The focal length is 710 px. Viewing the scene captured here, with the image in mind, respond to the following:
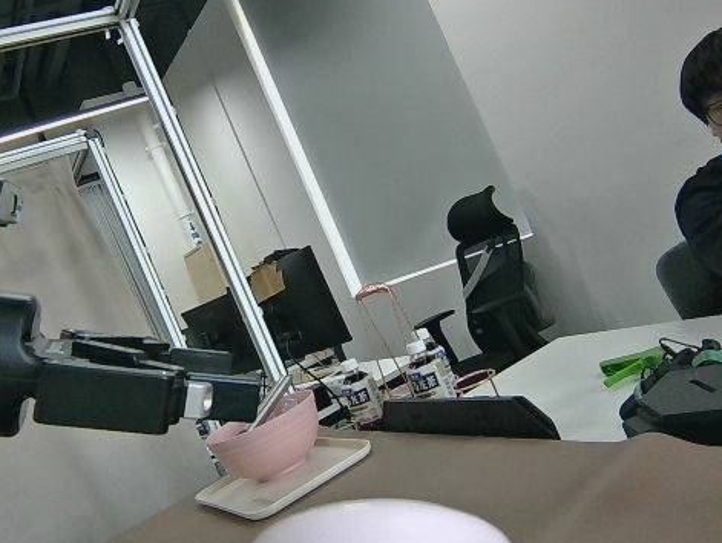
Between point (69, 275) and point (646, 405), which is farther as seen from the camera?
point (69, 275)

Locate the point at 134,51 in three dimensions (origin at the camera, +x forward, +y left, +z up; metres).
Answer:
(1.386, 0.454, 0.441)

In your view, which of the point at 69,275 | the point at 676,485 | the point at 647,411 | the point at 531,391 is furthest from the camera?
the point at 69,275

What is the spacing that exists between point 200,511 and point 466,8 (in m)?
2.682

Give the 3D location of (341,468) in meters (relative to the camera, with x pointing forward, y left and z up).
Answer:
(1.045, 0.030, -0.288)

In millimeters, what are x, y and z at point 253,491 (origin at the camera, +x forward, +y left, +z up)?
(1122, 170, -348)

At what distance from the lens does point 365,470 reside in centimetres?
101.1

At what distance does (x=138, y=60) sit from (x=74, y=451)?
992mm

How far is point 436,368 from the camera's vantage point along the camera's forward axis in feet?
3.749

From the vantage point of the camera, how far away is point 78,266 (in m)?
1.853

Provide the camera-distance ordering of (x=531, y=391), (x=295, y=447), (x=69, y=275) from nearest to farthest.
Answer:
(x=295, y=447)
(x=531, y=391)
(x=69, y=275)

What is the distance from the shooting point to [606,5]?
2.662m

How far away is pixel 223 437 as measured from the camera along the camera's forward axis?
1.210m

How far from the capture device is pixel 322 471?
1081mm

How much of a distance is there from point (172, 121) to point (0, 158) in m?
0.698

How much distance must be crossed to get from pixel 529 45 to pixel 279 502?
2.506 metres

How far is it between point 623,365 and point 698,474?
2.277 ft

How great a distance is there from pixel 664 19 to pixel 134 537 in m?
2.368

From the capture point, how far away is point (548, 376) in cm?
147.2

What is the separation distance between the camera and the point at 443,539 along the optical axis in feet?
0.402

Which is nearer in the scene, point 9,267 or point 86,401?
point 86,401

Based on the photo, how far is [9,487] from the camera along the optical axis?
5.483 feet

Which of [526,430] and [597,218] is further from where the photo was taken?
[597,218]
